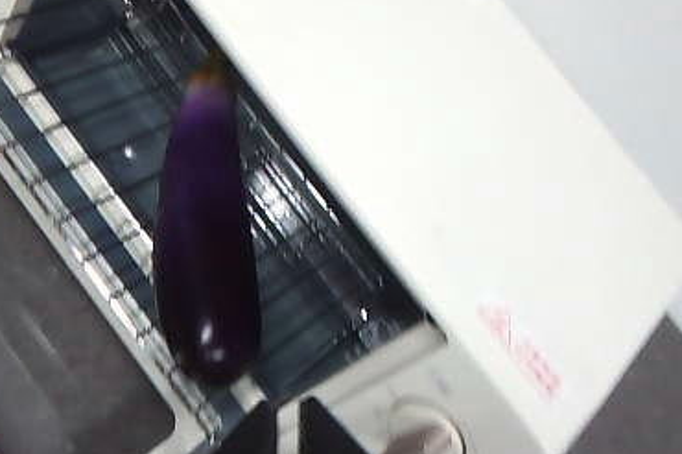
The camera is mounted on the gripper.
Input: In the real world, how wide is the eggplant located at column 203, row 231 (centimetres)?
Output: approximately 4.7 centimetres
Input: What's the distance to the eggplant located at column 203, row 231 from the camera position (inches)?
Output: approximately 15.8 inches
